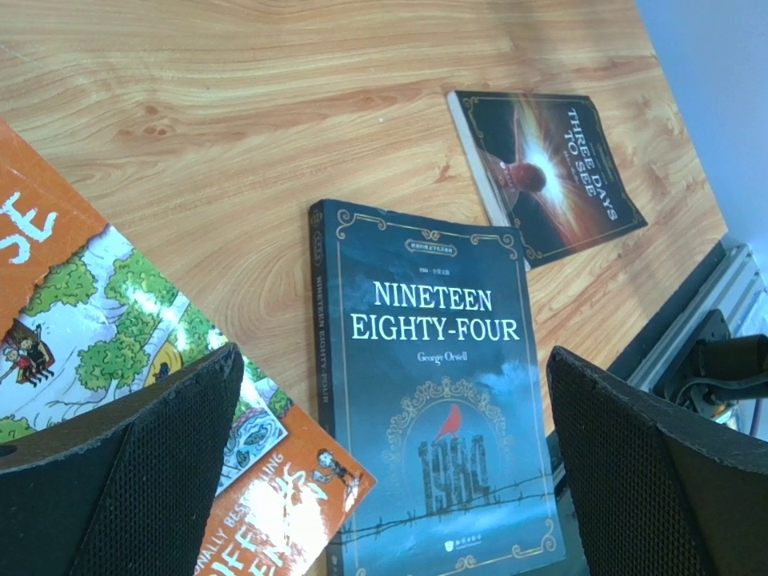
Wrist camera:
**Question:** Report the vector from the camera to the orange book as three numbers in cm, with axes x right, y down, z forward.
**Answer:** [-12.2, 1.0, 17.3]

